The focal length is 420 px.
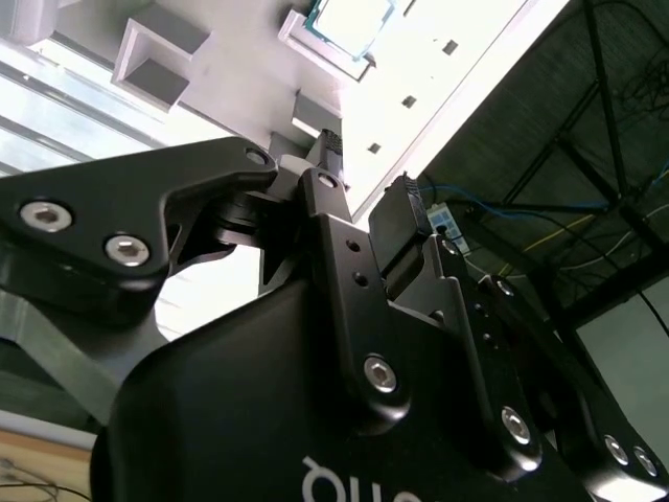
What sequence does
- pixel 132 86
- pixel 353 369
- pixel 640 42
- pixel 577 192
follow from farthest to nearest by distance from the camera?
1. pixel 577 192
2. pixel 640 42
3. pixel 132 86
4. pixel 353 369

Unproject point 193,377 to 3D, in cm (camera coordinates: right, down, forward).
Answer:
(-2.0, 1.9, 6.1)

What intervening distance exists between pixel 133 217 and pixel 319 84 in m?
0.211

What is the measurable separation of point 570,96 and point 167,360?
1.295 meters

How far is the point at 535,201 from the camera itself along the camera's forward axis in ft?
4.200

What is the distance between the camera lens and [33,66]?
260mm

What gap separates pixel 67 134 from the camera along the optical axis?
0.289 m

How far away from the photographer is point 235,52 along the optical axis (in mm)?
247

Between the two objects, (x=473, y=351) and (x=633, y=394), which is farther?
(x=633, y=394)

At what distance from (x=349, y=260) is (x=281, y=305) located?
0.019 meters

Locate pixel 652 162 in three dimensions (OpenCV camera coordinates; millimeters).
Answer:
(954, -259, 1218)

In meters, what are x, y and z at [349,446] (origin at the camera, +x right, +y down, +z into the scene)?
(0.003, 0.030, 0.064)

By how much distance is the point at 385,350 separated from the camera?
0.074m

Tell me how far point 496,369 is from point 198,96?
249 mm

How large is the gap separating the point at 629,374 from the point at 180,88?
1.256 meters

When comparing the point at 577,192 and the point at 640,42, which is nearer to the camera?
the point at 640,42

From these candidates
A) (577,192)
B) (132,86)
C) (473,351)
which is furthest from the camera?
(577,192)

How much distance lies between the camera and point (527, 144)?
118.0 centimetres

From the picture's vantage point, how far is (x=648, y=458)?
9.3 cm

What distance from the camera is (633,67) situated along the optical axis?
3.437 ft

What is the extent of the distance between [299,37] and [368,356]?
0.705 feet

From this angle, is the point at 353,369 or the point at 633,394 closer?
the point at 353,369

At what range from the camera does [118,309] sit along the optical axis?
0.067m
